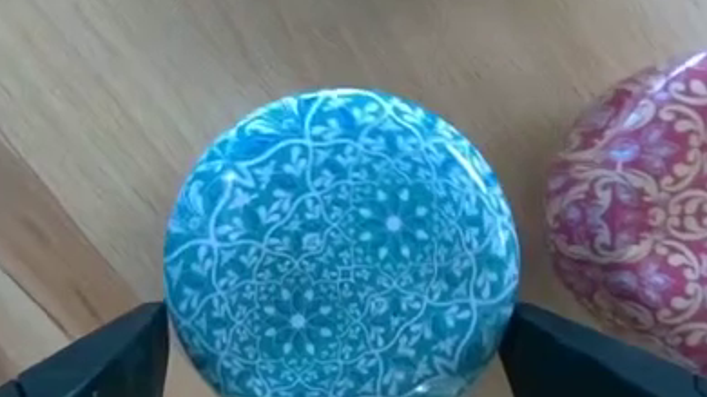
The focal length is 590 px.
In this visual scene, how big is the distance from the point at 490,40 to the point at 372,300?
222 mm

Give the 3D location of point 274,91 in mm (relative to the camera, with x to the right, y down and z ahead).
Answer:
(-38, -51, 280)

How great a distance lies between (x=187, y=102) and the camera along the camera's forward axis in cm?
27.6

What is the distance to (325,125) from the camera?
3.89 inches

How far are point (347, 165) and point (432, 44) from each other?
8.05 inches

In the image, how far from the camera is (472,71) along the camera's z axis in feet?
0.95

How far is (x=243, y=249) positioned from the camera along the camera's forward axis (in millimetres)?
96

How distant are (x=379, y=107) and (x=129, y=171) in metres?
0.21

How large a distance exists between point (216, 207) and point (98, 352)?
0.03 meters

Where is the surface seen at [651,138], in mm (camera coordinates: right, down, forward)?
(49, -10, 103)

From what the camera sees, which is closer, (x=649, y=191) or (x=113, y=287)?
(x=649, y=191)

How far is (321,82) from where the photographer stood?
28.3cm

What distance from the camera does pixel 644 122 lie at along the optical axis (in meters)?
0.10

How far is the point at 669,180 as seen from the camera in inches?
4.04

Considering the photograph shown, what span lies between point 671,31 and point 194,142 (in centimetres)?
23.3

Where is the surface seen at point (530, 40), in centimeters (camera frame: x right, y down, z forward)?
(8.3, -7.5, 29.1)

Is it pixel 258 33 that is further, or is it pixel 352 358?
pixel 258 33

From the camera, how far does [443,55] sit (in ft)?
0.94

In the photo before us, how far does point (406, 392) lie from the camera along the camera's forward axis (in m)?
0.10

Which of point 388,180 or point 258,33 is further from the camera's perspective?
point 258,33

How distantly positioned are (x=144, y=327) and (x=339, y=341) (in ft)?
0.10
